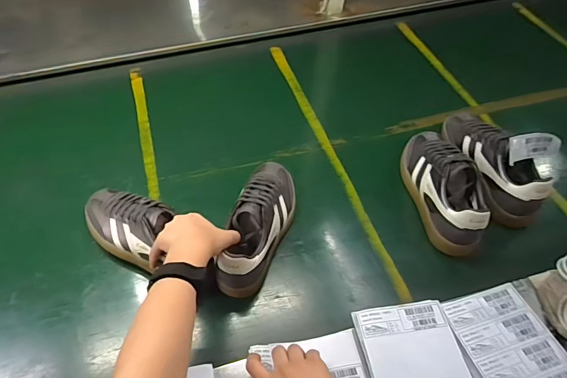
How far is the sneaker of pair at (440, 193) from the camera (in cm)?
67.4
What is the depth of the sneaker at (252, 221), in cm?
62.1
